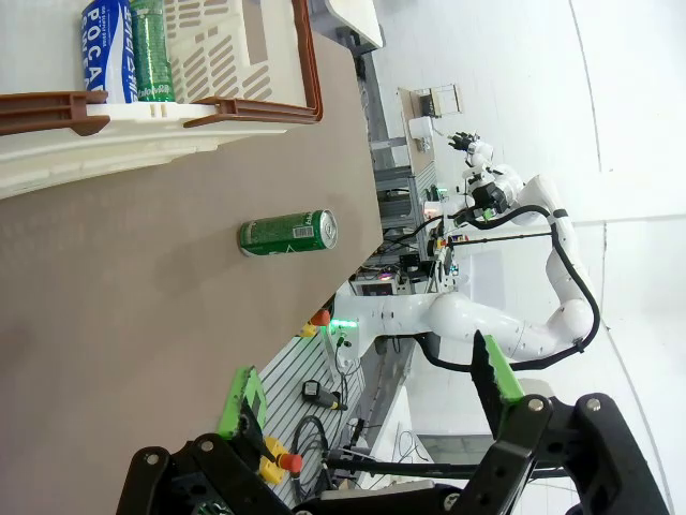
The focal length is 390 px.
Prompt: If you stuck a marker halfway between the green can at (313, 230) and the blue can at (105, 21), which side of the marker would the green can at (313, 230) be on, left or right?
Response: Right

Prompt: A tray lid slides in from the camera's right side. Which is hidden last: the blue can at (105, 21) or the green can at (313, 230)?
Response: The blue can

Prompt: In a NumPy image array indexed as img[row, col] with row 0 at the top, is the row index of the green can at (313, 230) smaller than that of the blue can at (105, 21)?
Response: No

